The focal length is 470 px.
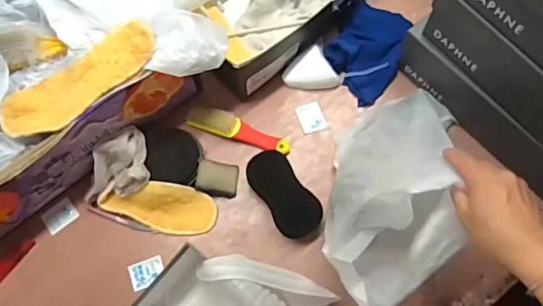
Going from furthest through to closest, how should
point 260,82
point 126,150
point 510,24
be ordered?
point 260,82 > point 126,150 > point 510,24

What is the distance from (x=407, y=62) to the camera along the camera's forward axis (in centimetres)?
70.0

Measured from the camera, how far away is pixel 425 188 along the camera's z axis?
0.482 metres

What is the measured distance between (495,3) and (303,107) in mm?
296

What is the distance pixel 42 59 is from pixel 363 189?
0.436m

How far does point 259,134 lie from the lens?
2.271ft

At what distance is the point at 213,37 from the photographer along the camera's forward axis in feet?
2.036

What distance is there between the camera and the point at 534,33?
0.493 m

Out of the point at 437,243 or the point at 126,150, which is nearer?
the point at 437,243

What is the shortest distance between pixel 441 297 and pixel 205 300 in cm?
30.2

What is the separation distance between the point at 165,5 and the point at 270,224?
31.7cm

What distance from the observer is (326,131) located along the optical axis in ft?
2.316

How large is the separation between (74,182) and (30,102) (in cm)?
14.0

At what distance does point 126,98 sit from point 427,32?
40.2 centimetres

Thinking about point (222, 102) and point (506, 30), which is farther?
point (222, 102)

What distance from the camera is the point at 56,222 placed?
0.667 m

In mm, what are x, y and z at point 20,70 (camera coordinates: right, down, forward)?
(-319, -104, 603)

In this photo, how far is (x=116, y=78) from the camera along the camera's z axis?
22.96 inches

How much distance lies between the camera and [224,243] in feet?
2.137

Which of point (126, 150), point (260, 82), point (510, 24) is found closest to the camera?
point (510, 24)

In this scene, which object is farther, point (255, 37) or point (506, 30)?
point (255, 37)

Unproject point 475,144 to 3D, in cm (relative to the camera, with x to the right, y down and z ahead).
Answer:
(29.5, -1.2, 68.7)

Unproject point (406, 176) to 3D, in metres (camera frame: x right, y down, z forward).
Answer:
(0.144, 0.025, 0.508)
